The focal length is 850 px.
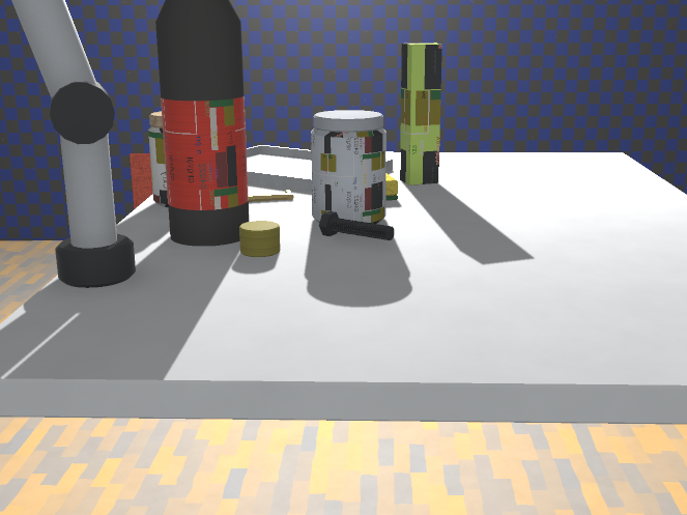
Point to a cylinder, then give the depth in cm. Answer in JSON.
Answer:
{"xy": [259, 238], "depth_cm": 87.0}

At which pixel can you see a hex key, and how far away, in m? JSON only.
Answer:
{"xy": [272, 197], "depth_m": 1.115}

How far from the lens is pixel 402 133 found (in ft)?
3.962

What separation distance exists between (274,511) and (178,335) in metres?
1.348

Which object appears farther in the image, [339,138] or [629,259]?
[339,138]

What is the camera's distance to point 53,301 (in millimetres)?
756

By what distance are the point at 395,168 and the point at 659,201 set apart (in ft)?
1.330

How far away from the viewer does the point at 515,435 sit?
2238 millimetres

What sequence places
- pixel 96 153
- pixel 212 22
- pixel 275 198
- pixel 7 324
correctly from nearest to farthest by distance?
pixel 7 324 < pixel 96 153 < pixel 212 22 < pixel 275 198

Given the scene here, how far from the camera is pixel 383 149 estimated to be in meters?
0.978

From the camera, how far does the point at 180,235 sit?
0.922 m

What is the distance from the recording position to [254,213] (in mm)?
1051

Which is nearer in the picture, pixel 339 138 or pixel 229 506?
pixel 339 138

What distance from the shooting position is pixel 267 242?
34.39 inches

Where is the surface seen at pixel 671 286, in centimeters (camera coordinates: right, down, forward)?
(30.4, 2.7, 77.8)

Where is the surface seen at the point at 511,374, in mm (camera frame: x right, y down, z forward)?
(119, 83, 601)

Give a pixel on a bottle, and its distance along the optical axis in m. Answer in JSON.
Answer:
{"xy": [202, 105], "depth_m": 0.872}

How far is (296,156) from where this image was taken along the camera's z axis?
55.11 inches

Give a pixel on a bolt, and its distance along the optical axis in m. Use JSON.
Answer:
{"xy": [353, 227], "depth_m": 0.930}

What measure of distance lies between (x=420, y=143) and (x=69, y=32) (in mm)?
569

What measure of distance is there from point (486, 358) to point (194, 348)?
0.221 metres
